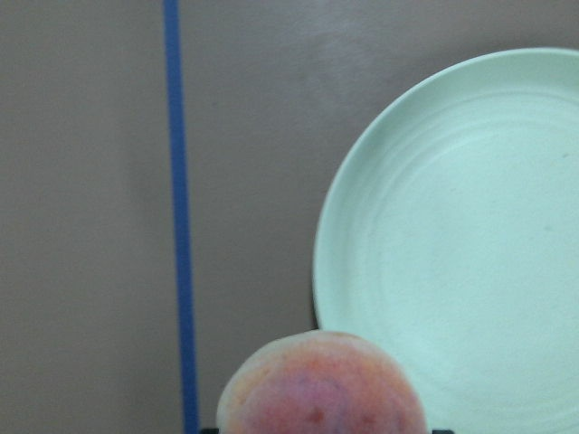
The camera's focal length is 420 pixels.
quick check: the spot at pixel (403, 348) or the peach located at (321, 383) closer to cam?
peach located at (321, 383)
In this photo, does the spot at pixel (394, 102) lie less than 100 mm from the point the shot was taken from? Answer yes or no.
no
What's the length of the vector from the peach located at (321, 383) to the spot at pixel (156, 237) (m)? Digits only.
0.145
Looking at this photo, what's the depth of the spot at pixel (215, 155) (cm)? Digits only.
26.4
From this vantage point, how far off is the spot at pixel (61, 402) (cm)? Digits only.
26.4
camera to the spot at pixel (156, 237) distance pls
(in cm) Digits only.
26.4
